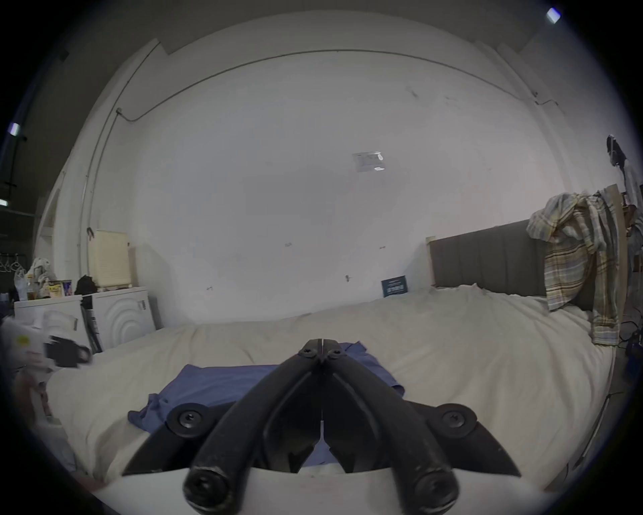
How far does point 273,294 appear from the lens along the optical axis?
1219 millimetres

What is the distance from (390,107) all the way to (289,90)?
93.1 centimetres

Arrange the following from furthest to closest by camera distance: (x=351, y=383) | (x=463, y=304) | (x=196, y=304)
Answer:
(x=196, y=304)
(x=463, y=304)
(x=351, y=383)

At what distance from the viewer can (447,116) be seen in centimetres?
128.6

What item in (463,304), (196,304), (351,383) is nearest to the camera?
(351,383)

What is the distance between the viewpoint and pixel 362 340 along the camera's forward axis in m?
0.61

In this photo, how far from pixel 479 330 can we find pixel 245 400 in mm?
630

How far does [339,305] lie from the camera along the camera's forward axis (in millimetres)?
1216

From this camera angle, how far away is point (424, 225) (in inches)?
48.73

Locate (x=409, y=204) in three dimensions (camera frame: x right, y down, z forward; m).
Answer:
(0.637, -0.382, 1.245)

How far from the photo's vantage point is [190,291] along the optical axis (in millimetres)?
1224

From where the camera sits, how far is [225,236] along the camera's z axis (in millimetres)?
1237

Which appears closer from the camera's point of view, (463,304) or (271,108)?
(463,304)

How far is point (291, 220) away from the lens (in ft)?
4.07

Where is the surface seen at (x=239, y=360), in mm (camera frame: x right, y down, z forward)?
(-282, 355, 562)

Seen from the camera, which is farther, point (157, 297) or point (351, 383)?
point (157, 297)

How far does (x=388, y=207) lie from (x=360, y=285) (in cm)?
57.2

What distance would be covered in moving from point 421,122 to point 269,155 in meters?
1.38

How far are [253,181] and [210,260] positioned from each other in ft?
2.14

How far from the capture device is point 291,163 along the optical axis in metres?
1.26

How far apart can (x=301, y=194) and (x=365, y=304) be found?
0.82 metres

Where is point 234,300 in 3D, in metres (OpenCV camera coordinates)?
(-0.601, 0.300, 1.219)
